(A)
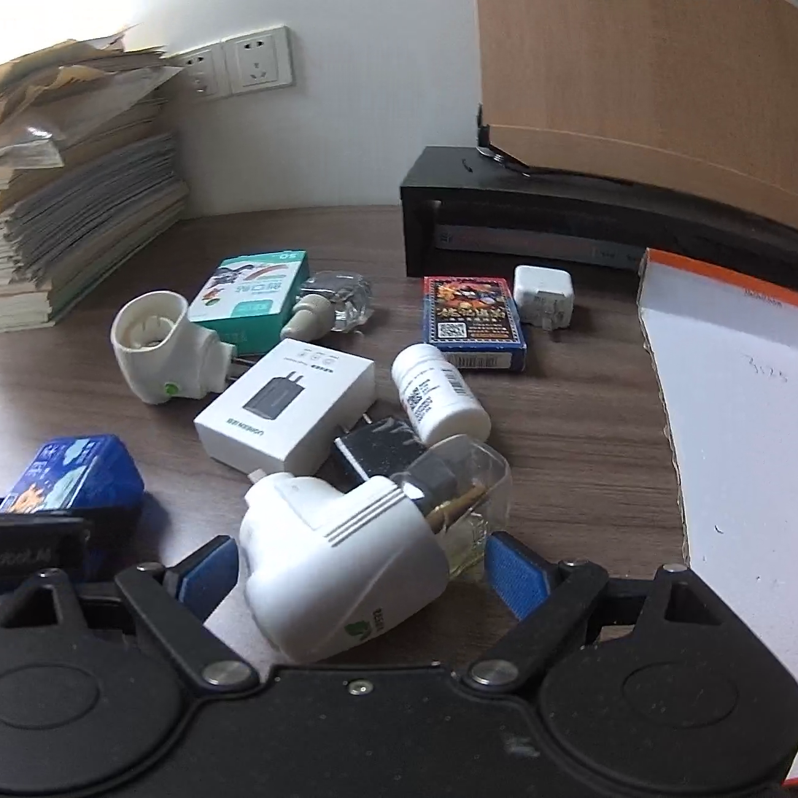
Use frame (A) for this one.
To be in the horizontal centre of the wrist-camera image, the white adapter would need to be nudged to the right.
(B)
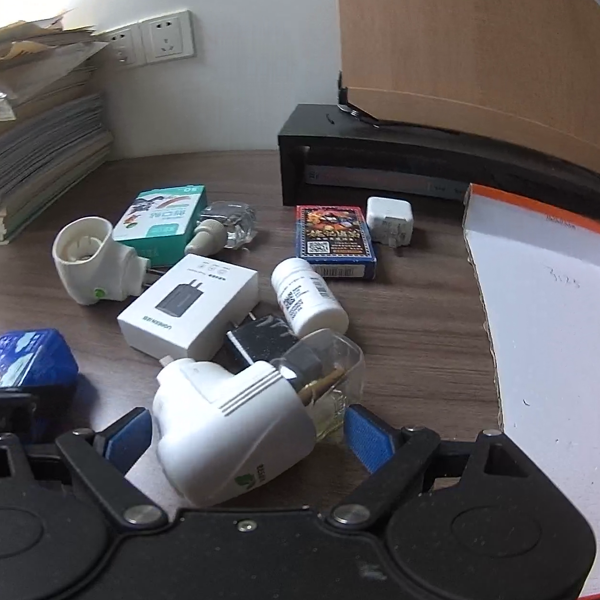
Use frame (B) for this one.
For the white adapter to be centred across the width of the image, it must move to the right.
